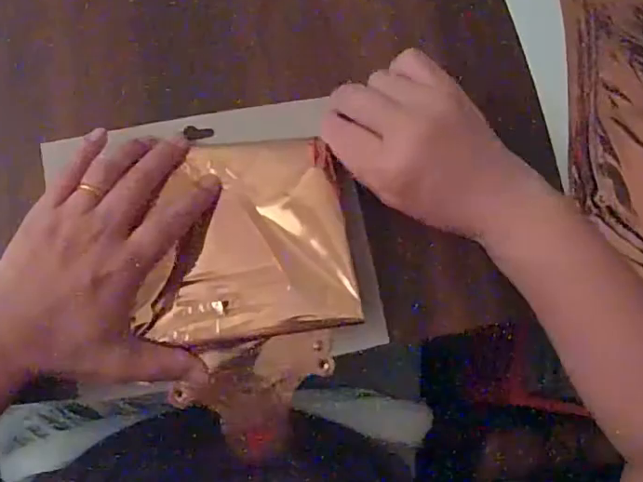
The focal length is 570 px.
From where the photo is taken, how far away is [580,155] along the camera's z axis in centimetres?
41.5

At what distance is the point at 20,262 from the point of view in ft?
0.89

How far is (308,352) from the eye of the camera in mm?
343

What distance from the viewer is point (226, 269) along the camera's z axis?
0.33 metres

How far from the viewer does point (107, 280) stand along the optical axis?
0.28m

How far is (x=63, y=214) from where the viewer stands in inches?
11.48

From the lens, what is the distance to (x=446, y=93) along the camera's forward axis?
31.1 centimetres

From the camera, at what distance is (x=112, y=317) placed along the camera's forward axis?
11.34 inches

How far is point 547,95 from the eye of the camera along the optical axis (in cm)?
41.6
